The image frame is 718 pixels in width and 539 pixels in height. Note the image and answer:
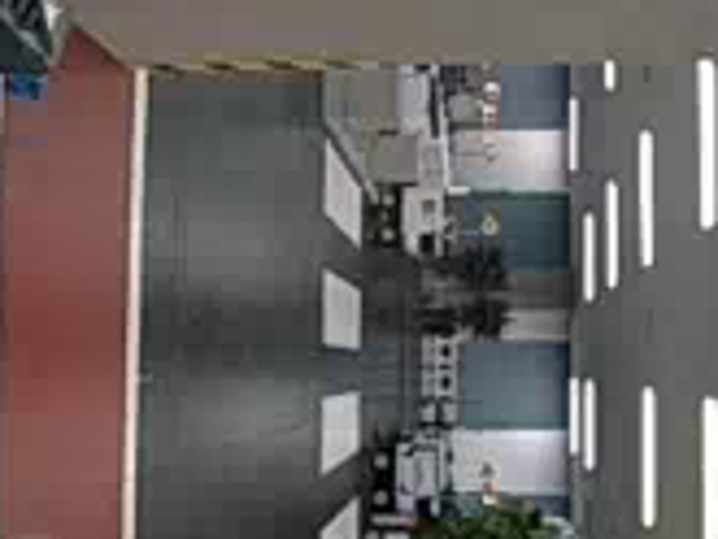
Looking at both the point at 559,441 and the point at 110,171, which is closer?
the point at 110,171

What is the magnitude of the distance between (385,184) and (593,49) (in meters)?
7.232

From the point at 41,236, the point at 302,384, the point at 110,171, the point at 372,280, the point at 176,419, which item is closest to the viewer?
the point at 41,236

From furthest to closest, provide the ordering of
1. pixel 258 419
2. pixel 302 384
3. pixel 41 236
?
1. pixel 302 384
2. pixel 258 419
3. pixel 41 236

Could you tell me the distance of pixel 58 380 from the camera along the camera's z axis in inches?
102.83

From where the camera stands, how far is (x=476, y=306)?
10360mm

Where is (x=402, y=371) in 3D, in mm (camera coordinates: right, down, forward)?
(508, 1155, 10604)

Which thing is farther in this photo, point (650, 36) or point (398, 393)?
point (398, 393)

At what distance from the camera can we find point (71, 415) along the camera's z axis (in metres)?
2.690

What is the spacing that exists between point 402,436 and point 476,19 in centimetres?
845.5

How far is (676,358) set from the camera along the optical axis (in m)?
7.377

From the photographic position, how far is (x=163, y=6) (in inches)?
100.06

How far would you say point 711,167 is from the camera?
6399 mm

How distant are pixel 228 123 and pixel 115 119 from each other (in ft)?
4.477

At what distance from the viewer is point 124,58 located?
298.4 cm

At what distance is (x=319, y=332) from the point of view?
6.712 meters

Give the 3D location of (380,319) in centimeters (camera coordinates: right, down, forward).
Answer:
(25.5, 54.6, 1021.5)

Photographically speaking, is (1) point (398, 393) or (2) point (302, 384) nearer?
(2) point (302, 384)

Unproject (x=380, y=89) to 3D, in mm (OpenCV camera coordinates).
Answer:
(185, -1401, 7427)

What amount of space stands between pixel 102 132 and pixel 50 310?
0.633 m

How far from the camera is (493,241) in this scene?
409.56 inches

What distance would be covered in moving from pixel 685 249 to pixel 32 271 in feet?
19.037

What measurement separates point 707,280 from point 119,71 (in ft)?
15.354
